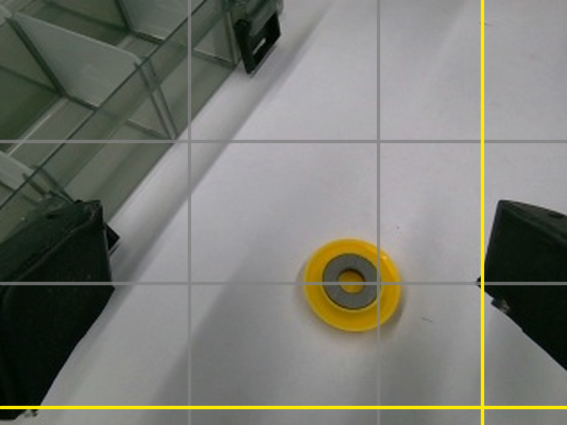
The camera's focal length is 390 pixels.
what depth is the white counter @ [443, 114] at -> That's 16.0 centimeters.
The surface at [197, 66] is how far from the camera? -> Around 14.8 centimeters.
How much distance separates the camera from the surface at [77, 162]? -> The surface at [77, 162] sits about 11.2 centimeters away.
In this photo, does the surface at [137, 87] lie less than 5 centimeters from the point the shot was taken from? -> no
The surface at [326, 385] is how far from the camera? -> The surface at [326, 385] sits about 11.2 centimeters away.
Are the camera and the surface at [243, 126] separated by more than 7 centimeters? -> yes
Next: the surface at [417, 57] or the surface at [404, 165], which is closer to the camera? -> The surface at [404, 165] is in front.
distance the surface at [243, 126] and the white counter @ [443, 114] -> roughly 8.3 centimeters
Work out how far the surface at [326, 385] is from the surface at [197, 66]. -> Roughly 12.2 centimeters.
